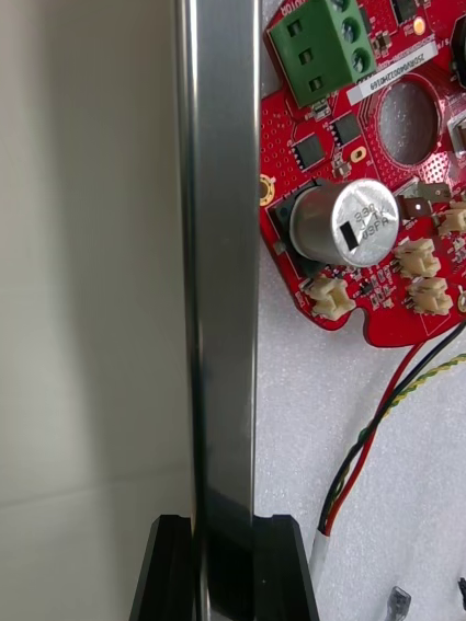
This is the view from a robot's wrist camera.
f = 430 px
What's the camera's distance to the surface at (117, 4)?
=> Approx. 9.6 centimetres
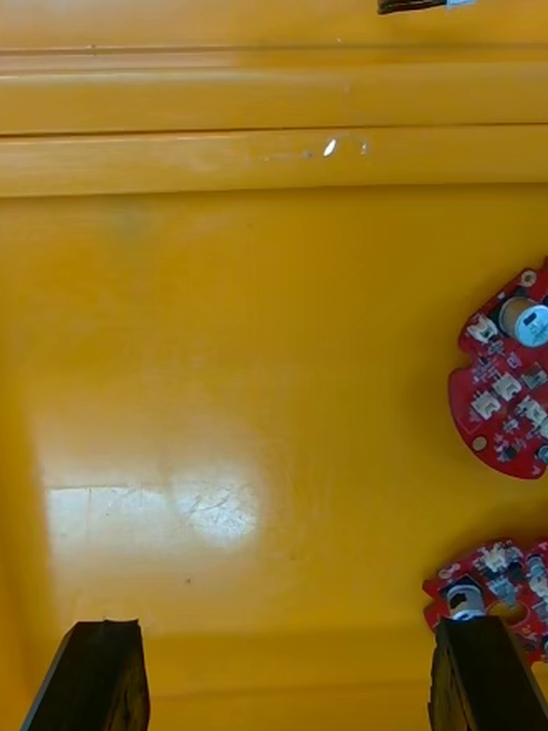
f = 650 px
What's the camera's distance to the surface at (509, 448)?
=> Approx. 26.5 centimetres
